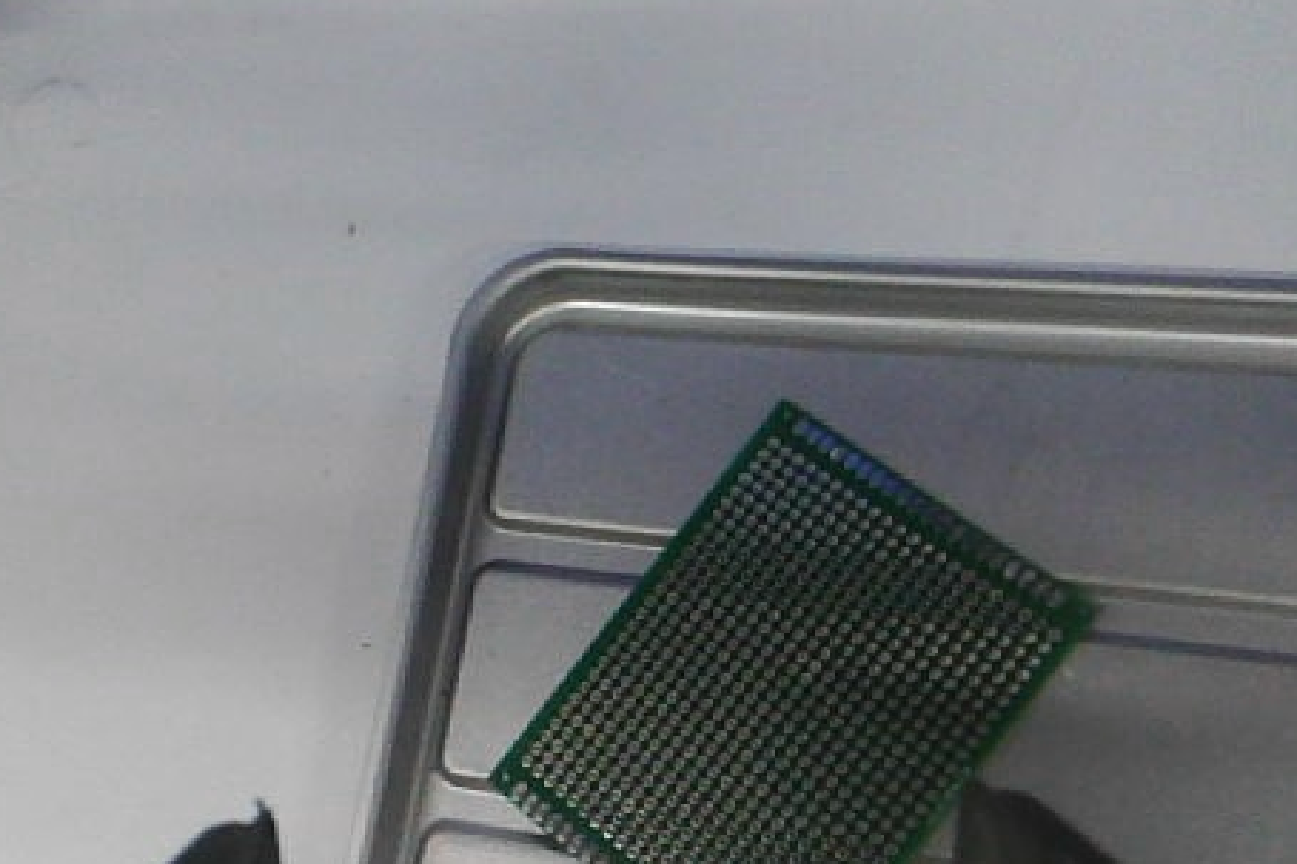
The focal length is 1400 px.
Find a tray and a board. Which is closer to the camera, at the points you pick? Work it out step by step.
Tray: pixel (540, 332), depth ≈ 25.1 cm
Board: pixel (796, 708), depth ≈ 22.2 cm
Depths: 22.2 < 25.1
Closer: board
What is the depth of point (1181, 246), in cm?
22.8
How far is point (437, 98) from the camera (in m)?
0.27
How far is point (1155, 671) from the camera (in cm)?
21.1
